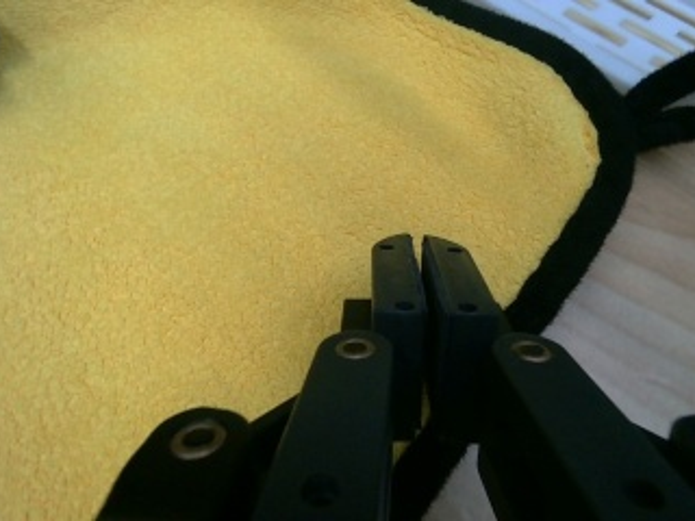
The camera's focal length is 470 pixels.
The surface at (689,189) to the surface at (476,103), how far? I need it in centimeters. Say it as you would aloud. seven centimetres
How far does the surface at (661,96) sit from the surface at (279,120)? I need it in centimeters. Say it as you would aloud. eleven centimetres
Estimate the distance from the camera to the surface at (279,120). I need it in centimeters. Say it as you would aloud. thirteen centimetres
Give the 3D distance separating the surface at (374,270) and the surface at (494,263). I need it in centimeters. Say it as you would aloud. three centimetres
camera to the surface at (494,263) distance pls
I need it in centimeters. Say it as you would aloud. ten centimetres
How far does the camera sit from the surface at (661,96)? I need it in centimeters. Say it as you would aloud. thirteen centimetres
